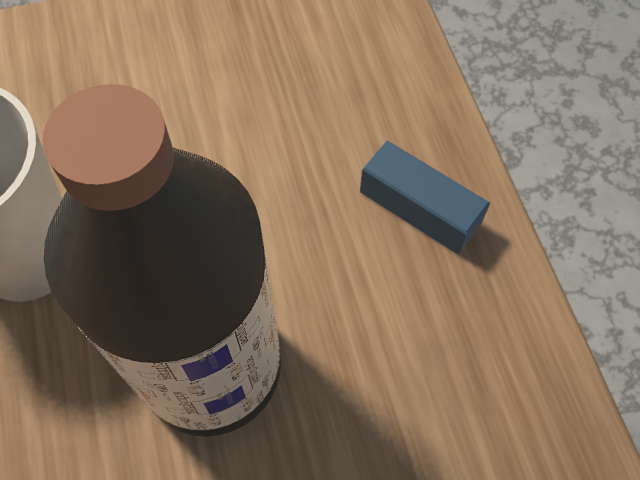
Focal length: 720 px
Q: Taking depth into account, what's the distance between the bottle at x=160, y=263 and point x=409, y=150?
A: 0.238m
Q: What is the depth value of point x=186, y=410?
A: 0.293m
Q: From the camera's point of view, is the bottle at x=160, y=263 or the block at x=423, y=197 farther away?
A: the block
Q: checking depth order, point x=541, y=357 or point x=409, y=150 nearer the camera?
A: point x=541, y=357
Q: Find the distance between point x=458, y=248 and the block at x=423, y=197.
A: 0.033m
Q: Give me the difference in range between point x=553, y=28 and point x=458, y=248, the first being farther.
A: 1.311m
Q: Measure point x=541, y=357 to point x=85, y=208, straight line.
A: 0.247m
